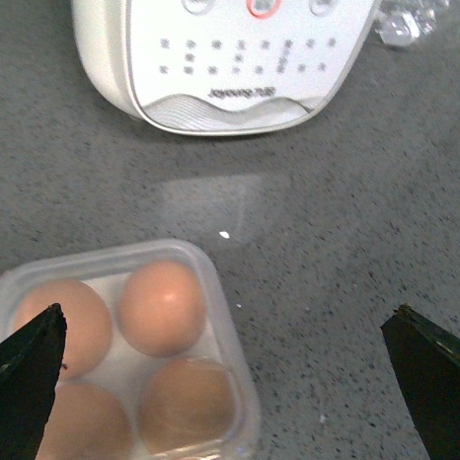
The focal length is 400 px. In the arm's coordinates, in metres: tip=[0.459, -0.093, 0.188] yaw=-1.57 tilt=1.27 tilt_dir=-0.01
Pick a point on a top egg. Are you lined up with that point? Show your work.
Top egg: pixel (162, 302)
Going straight down, the gripper lands at: (200, 414)
Gap right in the image ≈ -0.017 m
Gap up in the image ≈ 0.039 m
Image right, in the arm's axes = (cos(yaw), sin(yaw)) = (cos(-1.57), sin(-1.57)) = (0.001, -1.000)
Image up, in the arm's axes = (-sin(yaw), cos(yaw)) = (1.000, 0.001)
Move = gap right × image right + gap up × image up = -0.017 × (0.001, -1.000) + 0.039 × (1.000, 0.001) = (0.039, 0.017) m
Target = tip + move = (0.459, -0.093) + (0.039, 0.017) = (0.498, -0.076) m
Distance to move = √(0.039² + 0.017²) = 0.043 m
Lined up (within 0.02 m)? 0.043 ≥ 0.02, so no
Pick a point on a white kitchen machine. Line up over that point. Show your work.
White kitchen machine: pixel (194, 63)
Going straight down, the gripper lands at: (200, 414)
Gap right in the image ≈ -0.005 m
Gap up in the image ≈ 0.182 m
Image right, in the arm's axes = (cos(yaw), sin(yaw)) = (cos(-1.57), sin(-1.57)) = (0.001, -1.000)
Image up, in the arm's axes = (-sin(yaw), cos(yaw)) = (1.000, 0.001)
Move = gap right × image right + gap up × image up = -0.005 × (0.001, -1.000) + 0.182 × (1.000, 0.001) = (0.182, 0.005) m
Target = tip + move = (0.459, -0.093) + (0.182, 0.005) = (0.641, -0.088) m
Distance to move = √(0.182² + 0.005²) = 0.182 m
Lined up before moving (within 0.02 m)? 0.182 ≥ 0.02, so no
